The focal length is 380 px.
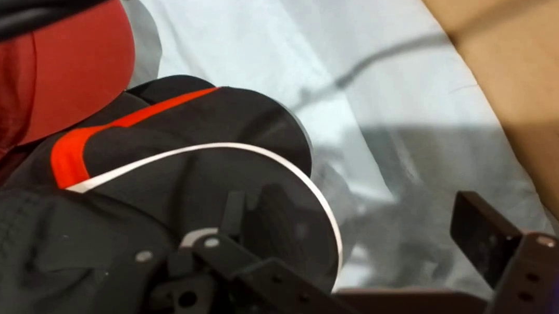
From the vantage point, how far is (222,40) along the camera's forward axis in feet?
1.192

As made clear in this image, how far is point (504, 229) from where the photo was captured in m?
0.127

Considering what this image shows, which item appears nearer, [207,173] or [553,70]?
[207,173]

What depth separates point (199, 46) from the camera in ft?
1.197

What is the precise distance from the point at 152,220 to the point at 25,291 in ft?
0.198

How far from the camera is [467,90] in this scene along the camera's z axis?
0.317 m

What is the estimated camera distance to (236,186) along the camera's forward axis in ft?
0.664

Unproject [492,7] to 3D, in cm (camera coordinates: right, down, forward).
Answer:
(15.2, -10.7, 27.8)

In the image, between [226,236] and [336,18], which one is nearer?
[226,236]

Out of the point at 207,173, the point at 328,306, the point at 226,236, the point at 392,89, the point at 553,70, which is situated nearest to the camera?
the point at 328,306

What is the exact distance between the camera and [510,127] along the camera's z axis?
0.313 meters

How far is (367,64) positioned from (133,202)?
231 mm

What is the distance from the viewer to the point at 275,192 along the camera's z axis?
20.1 centimetres

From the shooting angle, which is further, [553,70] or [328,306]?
[553,70]

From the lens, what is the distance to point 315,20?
1.151 feet

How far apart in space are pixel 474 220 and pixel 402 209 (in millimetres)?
170

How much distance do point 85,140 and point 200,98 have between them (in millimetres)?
85

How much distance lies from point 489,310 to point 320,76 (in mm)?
284

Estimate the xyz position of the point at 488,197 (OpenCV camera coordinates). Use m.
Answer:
(0.167, 0.032, 0.305)

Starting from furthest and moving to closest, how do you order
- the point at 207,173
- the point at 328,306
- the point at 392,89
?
the point at 392,89, the point at 207,173, the point at 328,306

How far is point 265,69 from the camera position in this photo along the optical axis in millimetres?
351

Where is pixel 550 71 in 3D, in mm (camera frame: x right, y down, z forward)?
(180, -57, 256)

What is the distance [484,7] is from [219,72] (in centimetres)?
22.1
